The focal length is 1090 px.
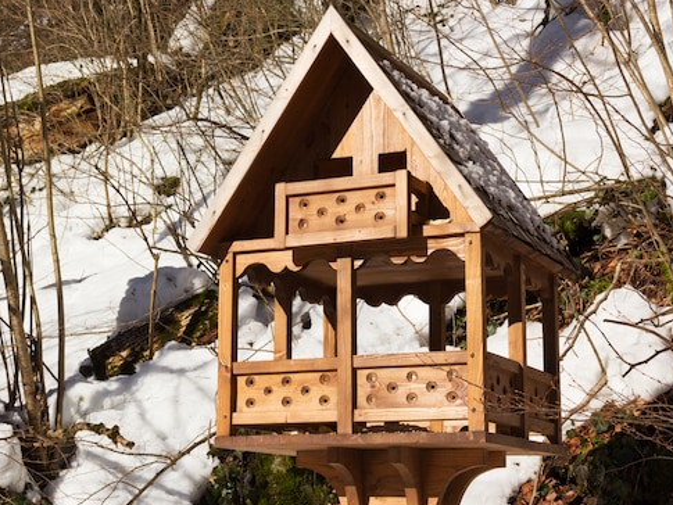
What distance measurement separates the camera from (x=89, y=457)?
7.93 meters

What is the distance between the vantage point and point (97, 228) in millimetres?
12021

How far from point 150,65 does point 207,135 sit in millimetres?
2292

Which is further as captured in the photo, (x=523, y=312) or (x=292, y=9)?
(x=292, y=9)

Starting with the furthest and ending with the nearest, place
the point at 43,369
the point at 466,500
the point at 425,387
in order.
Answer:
the point at 43,369, the point at 466,500, the point at 425,387

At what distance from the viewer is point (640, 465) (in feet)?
22.9

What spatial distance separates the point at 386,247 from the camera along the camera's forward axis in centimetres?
473

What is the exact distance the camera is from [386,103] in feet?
15.2

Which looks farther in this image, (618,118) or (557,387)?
(618,118)

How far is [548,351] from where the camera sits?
5571 millimetres

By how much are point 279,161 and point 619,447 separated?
10.9 ft

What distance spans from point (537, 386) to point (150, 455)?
3.44 meters

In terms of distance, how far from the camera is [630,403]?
4826mm

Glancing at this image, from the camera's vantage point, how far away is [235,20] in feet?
34.7

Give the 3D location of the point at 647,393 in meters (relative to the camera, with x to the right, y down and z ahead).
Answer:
(2.06, 0.93, 7.28)

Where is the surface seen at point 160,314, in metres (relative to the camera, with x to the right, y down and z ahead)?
(-1.51, 0.53, 9.27)

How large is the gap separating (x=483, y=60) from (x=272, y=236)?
289 inches

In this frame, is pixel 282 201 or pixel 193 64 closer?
pixel 282 201

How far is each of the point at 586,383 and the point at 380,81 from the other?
3.69 m

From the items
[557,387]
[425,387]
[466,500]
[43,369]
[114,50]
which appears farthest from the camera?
[114,50]

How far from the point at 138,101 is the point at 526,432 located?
7.14 metres

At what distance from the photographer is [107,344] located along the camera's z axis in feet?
29.5

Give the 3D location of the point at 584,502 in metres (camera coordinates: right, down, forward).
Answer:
(1.59, 1.60, 7.00)
